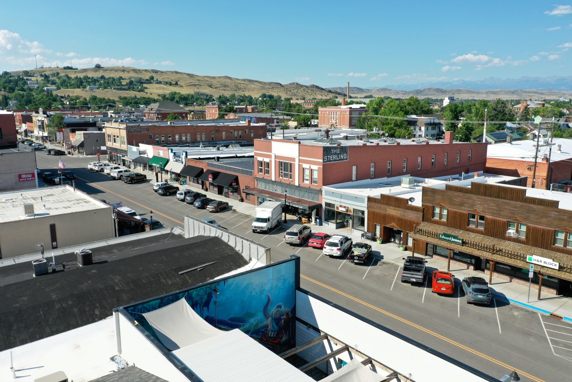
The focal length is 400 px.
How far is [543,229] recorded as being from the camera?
25.4 meters

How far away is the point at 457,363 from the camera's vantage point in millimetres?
11555

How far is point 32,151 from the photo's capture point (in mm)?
47281

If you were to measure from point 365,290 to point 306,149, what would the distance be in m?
18.9

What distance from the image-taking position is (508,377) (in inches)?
473

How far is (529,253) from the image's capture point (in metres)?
25.5

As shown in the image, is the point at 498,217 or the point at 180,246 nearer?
the point at 180,246

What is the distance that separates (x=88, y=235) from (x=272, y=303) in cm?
1825

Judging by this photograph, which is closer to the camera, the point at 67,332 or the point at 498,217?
the point at 67,332

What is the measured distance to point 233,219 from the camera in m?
43.2

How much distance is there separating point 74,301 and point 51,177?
5503 centimetres

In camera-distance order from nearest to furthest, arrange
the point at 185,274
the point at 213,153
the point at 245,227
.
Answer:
the point at 185,274
the point at 245,227
the point at 213,153

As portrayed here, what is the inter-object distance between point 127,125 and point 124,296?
210 ft

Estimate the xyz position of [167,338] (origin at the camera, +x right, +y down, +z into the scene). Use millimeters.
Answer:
(-3775, 4714, 12750)

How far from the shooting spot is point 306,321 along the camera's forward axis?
1672cm

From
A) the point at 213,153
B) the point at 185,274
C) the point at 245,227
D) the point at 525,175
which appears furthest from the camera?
the point at 213,153

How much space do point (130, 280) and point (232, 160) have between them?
144 feet

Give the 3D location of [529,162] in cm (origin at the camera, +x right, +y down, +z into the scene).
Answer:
(3310, -386, 5419)

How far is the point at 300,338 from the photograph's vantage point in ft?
56.2

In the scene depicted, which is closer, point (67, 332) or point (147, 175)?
point (67, 332)

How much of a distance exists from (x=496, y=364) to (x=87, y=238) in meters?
26.5

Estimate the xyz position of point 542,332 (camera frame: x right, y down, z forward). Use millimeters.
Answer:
(13521, 7429, 21016)

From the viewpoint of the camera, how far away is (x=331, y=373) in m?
15.3
